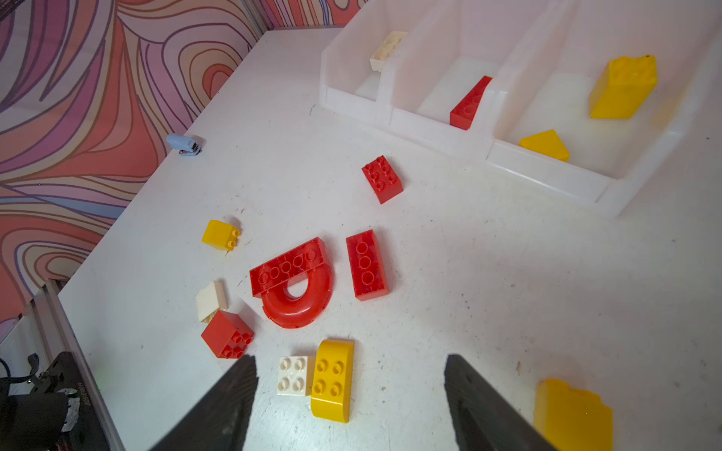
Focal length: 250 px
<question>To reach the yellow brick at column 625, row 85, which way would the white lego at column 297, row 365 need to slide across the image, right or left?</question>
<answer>right</answer>
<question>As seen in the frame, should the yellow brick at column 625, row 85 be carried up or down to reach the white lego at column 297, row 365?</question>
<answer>down</answer>
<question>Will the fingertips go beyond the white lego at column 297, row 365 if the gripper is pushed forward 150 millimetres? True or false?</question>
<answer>true</answer>
